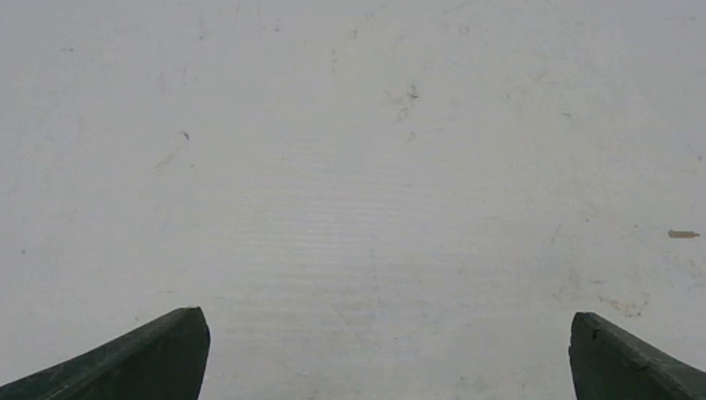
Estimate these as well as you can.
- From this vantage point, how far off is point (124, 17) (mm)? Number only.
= 294
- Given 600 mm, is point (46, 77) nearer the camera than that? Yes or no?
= Yes
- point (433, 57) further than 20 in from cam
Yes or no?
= No
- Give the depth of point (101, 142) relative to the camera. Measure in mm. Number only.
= 257
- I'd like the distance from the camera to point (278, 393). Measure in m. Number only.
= 0.200
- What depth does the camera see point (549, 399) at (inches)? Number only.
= 7.7
